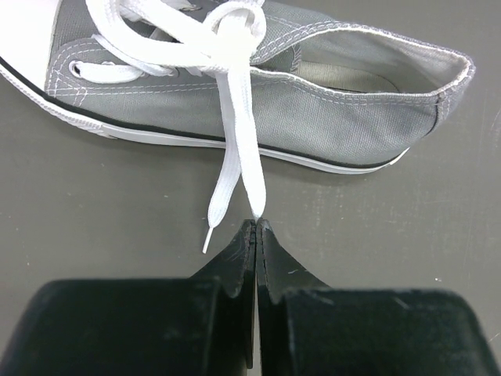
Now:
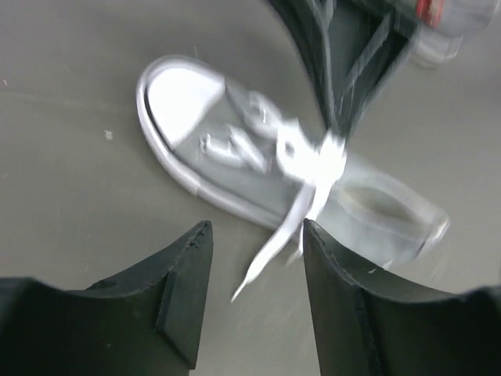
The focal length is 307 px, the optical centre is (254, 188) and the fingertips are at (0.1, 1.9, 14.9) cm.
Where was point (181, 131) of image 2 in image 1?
[43, 69]
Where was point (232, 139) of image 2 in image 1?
[107, 51]
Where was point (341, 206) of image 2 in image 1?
[300, 87]
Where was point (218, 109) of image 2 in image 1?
[70, 17]
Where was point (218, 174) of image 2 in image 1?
[117, 106]
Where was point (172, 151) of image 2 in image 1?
[50, 100]
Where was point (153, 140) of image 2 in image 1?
[28, 94]
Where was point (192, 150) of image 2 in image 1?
[71, 89]
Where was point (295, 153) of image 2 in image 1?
[177, 37]
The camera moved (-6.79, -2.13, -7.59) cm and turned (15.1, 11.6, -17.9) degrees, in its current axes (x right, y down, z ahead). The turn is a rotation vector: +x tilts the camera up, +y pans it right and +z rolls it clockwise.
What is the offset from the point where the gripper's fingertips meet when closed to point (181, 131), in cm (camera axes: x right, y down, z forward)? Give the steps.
In image 1: (43, 69)
Lens distortion: small
Without the rotation = (43, 69) rotated by (-15.1, -11.6, 17.9) degrees = (5, 72)
Parallax in x = 5 - 181 = -176 px
Pixels from centre = 5 - 254 = -249 px
Depth = (focal length × move right - pixels from centre × move ahead) / parallax = (307 × (-6.79) - (-249) × (-7.59)) / (-176) = (-2084.53 - 1889.91) / (-176) = -3974.44 / (-176) = 22.6 cm
Right of the camera = (x - centre x) × depth / focal length = (181 - 254) × 22.6 / 307 = -5.4 cm
Down from the camera = (y - centre y) × depth / focal length = (131 - 188) × 22.6 / 307 = -4.2 cm
From the fingertips = (right, down, depth) - fingertips = (-5.4, -4.2, 22.6) - (0.1, 1.9, 14.9) = (-5.5, -6.1, 7.7) cm
Between the fingers? no
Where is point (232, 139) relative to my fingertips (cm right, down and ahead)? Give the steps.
In image 1: (107, 51)
Lens distortion: small
Without the rotation = (107, 51) rotated by (-15.1, -11.6, 17.9) degrees = (82, 83)
Parallax in x = 82 - 232 = -150 px
Pixels from centre = 82 - 254 = -172 px
Depth = (focal length × move right - pixels from centre × move ahead) / parallax = (307 × (-6.79) - (-172) × (-7.59)) / (-150) = (-2084.53 - 1305.48) / (-150) = -3390.01 / (-150) = 22.6 cm
Right of the camera = (x - centre x) × depth / focal length = (232 - 254) × 22.6 / 307 = -1.6 cm
Down from the camera = (y - centre y) × depth / focal length = (139 - 188) × 22.6 / 307 = -3.6 cm
From the fingertips = (right, down, depth) - fingertips = (-1.6, -3.6, 22.6) - (0.1, 1.9, 14.9) = (-1.7, -5.5, 7.7) cm
Between the fingers? no
